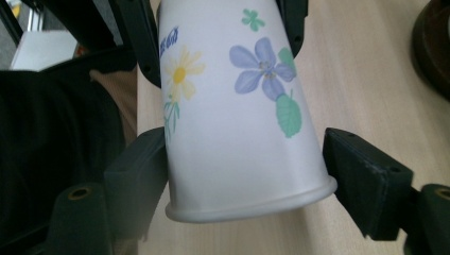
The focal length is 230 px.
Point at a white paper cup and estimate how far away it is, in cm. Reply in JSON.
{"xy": [247, 172], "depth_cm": 5.8}
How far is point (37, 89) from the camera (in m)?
0.249
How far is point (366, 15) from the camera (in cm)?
16.8
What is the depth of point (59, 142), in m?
0.224
